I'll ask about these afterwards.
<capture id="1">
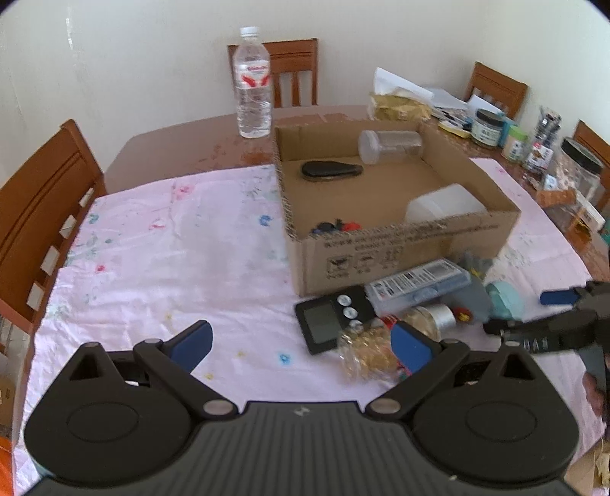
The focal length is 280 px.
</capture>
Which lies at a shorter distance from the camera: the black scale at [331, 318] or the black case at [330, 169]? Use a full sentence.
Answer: Of the black case at [330, 169] and the black scale at [331, 318], the one nearer the lens is the black scale.
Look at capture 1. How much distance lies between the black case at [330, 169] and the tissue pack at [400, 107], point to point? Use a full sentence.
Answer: The tissue pack at [400, 107] lies at a distance from the black case at [330, 169] of about 29.8 cm.
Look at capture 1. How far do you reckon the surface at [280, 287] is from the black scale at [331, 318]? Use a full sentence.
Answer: The surface at [280, 287] and the black scale at [331, 318] sit about 6.1 cm from each other.
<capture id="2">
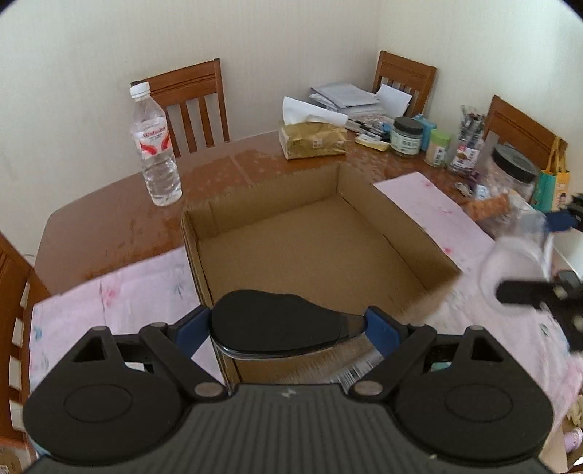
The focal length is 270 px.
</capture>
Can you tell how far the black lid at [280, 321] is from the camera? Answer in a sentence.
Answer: The camera's distance to the black lid at [280, 321] comes out to 13.3 cm.
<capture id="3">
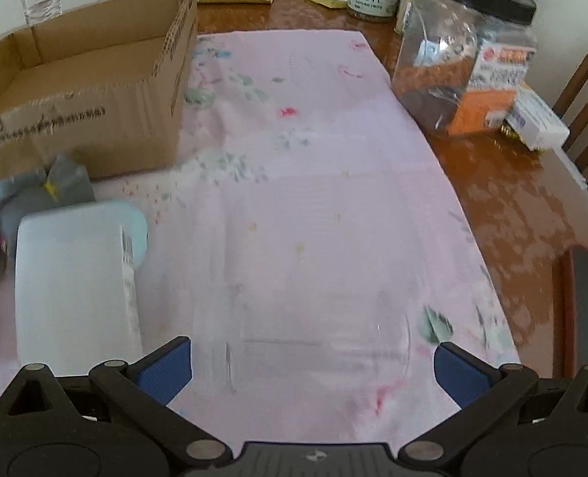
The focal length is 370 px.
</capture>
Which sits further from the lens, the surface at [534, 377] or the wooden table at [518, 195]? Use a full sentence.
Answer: Of the wooden table at [518, 195] and the surface at [534, 377], the one farther from the camera is the wooden table at [518, 195].
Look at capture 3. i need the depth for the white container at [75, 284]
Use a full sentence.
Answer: The white container at [75, 284] appears at a camera distance of 15.0 cm.
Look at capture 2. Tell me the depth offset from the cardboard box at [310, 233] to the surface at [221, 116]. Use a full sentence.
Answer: The surface at [221, 116] is more remote from the camera than the cardboard box at [310, 233] by 68.8 cm.
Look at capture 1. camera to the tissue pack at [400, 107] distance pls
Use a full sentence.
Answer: Along the camera's viewing axis, the tissue pack at [400, 107] is 51.5 cm out.
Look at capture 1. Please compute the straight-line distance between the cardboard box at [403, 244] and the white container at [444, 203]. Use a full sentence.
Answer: In the real scene, the cardboard box at [403, 244] and the white container at [444, 203] are separated by 8.9 cm, point to point.
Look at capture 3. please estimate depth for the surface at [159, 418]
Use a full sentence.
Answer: By my estimate, the surface at [159, 418] is 6.4 cm from the camera.
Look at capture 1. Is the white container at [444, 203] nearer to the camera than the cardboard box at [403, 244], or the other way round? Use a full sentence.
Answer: Checking the cardboard box at [403, 244] against the white container at [444, 203], the one with less depth is the cardboard box.
